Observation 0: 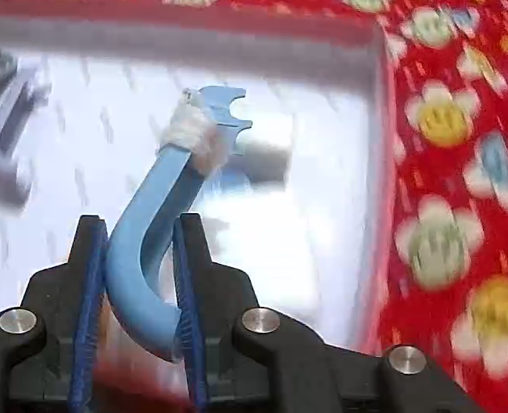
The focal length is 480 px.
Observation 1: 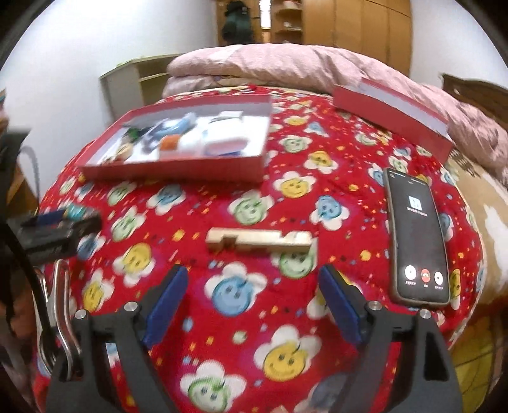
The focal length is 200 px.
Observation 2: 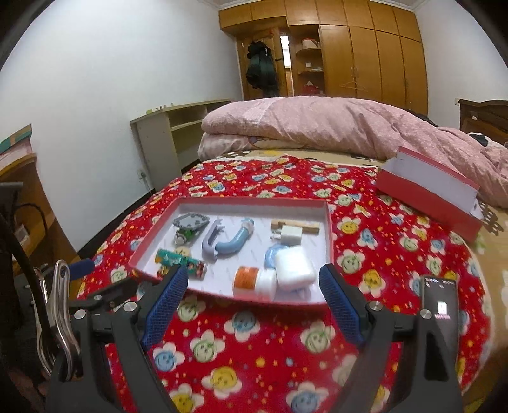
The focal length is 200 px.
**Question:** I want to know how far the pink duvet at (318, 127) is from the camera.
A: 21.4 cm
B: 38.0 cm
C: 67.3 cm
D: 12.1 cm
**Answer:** C

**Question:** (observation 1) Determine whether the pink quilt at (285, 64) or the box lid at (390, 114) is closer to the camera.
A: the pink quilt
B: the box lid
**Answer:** B

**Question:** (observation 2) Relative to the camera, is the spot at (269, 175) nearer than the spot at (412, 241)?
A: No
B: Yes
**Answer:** A

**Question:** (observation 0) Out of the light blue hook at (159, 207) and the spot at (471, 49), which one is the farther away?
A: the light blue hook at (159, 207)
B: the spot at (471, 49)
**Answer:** B

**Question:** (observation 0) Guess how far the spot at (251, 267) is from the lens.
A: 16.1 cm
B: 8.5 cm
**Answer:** A

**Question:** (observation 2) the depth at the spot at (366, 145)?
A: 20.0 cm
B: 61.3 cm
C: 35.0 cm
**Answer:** B

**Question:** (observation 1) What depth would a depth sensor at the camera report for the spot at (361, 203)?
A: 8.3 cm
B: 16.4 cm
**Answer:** B

